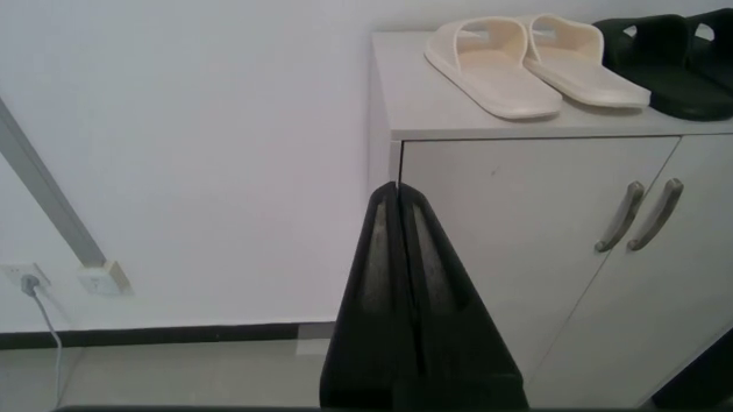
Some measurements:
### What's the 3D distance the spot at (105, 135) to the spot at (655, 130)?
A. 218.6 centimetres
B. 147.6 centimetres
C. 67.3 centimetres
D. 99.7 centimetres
C. 67.3 centimetres

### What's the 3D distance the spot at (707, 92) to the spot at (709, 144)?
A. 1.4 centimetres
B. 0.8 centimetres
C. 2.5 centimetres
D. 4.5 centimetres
D. 4.5 centimetres

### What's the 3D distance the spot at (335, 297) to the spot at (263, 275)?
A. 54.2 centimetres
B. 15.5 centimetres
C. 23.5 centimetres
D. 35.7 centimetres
B. 15.5 centimetres

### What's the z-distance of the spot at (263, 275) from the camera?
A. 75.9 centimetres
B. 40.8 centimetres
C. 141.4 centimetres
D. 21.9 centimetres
A. 75.9 centimetres

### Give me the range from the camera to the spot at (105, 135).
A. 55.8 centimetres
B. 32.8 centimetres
A. 55.8 centimetres

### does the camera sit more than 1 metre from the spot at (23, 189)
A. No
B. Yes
A. No

